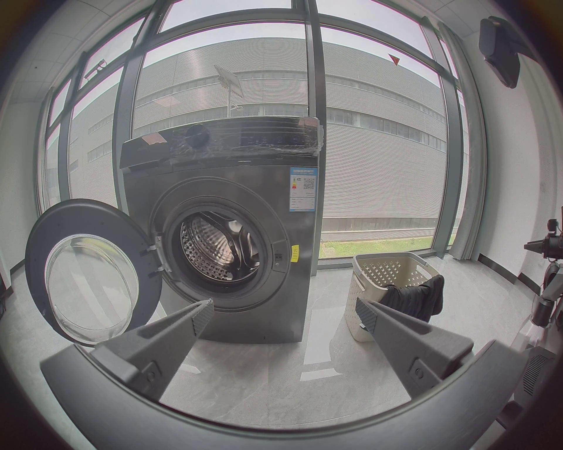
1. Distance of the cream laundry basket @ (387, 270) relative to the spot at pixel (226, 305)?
76.7 centimetres
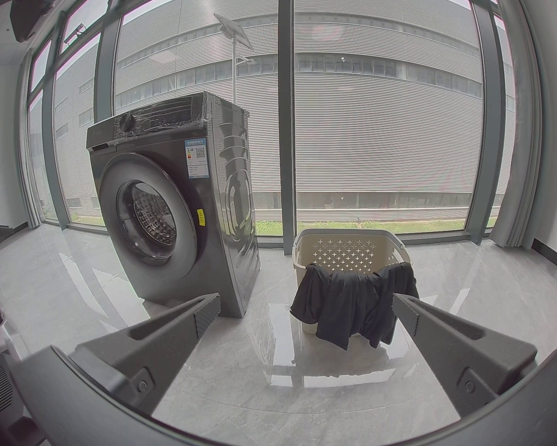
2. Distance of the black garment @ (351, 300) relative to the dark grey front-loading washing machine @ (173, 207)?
57.5 centimetres
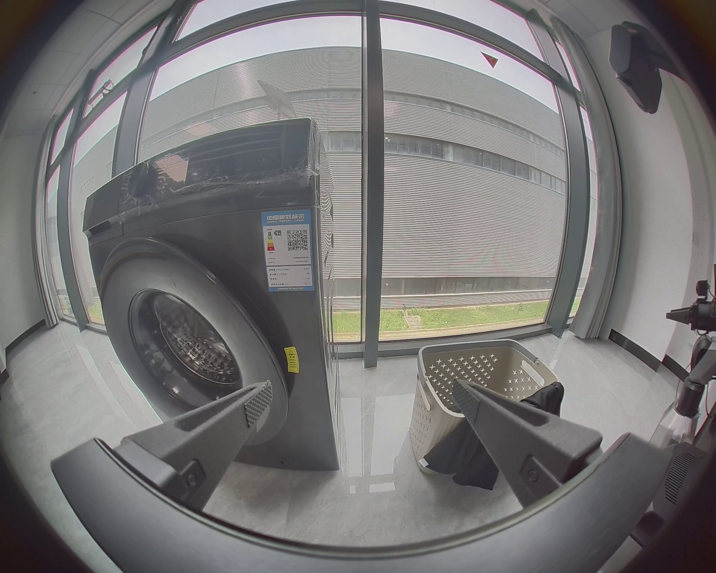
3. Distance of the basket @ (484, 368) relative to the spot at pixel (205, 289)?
77.5 centimetres
